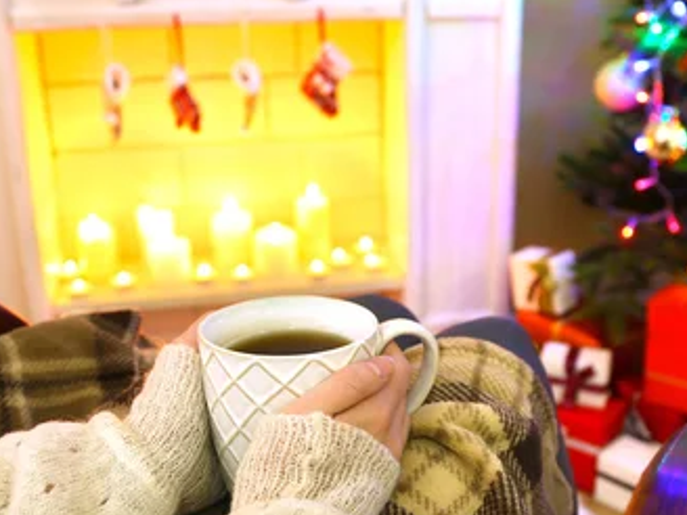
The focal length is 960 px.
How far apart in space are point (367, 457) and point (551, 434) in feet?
0.86

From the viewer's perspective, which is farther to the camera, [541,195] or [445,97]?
[541,195]

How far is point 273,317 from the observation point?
671 millimetres

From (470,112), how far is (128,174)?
76cm

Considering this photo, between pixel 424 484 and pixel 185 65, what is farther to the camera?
pixel 185 65

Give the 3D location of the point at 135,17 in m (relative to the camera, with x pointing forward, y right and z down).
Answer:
(1.70, -0.36, -0.41)

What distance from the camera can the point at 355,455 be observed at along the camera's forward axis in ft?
1.85

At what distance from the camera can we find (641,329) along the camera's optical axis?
1.80 meters

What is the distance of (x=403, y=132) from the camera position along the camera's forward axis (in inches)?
75.3

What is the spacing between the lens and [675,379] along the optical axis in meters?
1.63

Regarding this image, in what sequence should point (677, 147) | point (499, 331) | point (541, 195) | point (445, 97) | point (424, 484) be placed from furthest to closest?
point (541, 195)
point (445, 97)
point (677, 147)
point (499, 331)
point (424, 484)

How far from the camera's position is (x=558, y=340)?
1.76 m

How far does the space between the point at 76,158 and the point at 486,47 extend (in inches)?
35.2

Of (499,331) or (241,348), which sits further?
(499,331)

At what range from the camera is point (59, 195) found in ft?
6.95

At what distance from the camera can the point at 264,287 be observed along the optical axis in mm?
1999

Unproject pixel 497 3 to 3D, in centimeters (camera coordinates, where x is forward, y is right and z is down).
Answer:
(179, 29, -48)

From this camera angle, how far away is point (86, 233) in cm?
201

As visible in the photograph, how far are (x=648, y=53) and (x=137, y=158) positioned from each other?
1088 mm

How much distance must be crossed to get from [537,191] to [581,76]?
0.29 m

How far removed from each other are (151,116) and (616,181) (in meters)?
0.98

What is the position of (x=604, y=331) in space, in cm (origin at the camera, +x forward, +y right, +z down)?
(175, 49, 14)

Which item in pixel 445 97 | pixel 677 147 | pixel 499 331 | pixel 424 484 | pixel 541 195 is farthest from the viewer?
pixel 541 195
